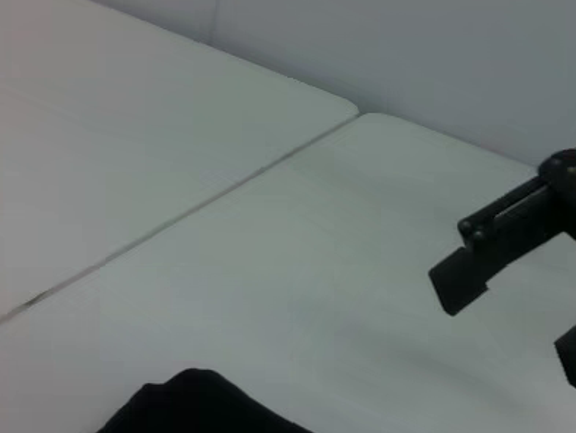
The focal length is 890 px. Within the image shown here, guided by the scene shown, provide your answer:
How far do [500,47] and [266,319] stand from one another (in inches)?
16.16

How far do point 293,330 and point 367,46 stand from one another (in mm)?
420

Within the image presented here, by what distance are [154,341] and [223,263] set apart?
3.78 inches

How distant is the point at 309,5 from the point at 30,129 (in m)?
0.324

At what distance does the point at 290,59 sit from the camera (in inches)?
34.54

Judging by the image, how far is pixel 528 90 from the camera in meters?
0.791

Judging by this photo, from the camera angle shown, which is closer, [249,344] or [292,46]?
[249,344]

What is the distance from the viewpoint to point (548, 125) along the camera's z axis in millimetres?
794

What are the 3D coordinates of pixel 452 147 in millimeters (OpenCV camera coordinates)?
(147, -62, 803)

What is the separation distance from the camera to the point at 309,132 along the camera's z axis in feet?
2.488

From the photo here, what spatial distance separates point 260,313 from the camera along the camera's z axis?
49.7cm

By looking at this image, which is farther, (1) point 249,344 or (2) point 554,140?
(2) point 554,140

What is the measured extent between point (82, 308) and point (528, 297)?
0.290 meters

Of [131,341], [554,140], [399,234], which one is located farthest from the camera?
[554,140]

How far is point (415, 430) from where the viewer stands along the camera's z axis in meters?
0.435

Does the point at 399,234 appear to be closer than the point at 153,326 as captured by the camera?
No

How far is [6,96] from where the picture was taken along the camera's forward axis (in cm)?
68.2

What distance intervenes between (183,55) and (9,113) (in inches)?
9.63

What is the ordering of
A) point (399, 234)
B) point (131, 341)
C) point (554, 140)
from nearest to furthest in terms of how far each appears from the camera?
point (131, 341) → point (399, 234) → point (554, 140)

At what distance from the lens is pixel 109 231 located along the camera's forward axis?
0.541m

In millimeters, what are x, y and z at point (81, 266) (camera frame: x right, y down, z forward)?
(-116, 28, 499)

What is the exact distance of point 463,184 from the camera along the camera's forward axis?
735 millimetres

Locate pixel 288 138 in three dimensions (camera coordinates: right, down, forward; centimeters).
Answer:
(0.0, -6.4, 73.8)
